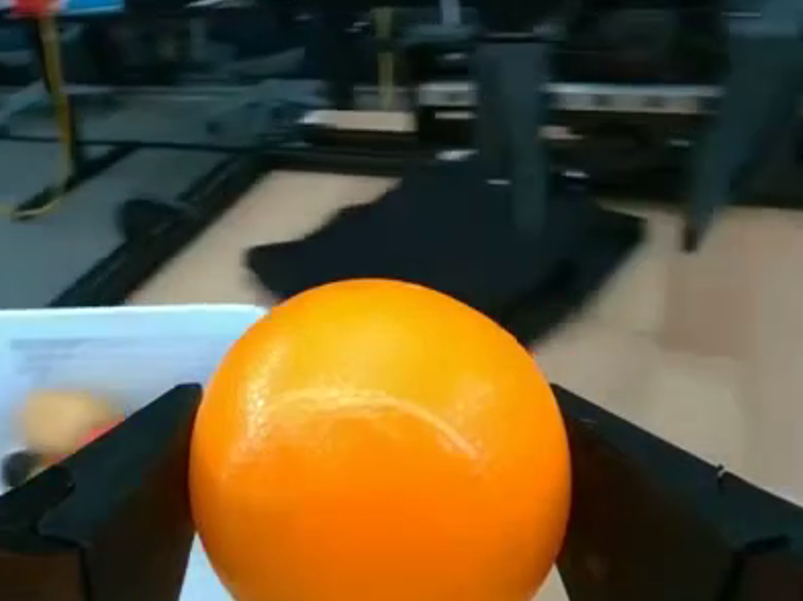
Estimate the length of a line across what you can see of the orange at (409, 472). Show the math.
True span ≈ 4.8 cm
Endpoints: (191, 472), (569, 472)
Apparent span = 569 - 191 = 378 px
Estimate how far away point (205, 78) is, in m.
3.44
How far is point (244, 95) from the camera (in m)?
3.42
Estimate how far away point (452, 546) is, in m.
0.07
